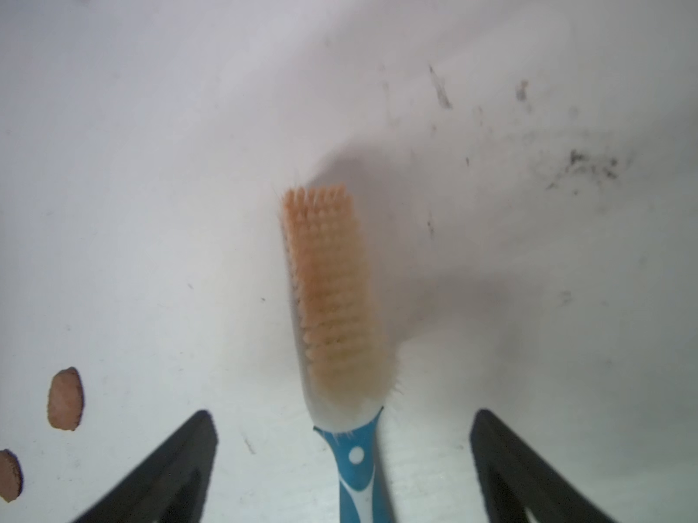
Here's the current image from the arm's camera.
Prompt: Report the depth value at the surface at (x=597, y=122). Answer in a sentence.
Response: The surface at (x=597, y=122) sits about 0.115 m away.

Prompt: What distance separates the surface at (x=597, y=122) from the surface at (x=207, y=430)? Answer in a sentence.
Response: My estimate is 0.173 m.

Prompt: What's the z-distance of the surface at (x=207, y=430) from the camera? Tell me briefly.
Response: 0.090 m, roughly.

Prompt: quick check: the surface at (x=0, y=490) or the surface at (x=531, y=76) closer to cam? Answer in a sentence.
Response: It looks like the surface at (x=531, y=76) is nearer.

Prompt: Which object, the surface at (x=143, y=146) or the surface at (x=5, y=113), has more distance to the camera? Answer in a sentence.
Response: That would be the surface at (x=5, y=113).

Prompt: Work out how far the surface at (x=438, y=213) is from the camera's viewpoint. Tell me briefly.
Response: Estimated at 0.132 m.

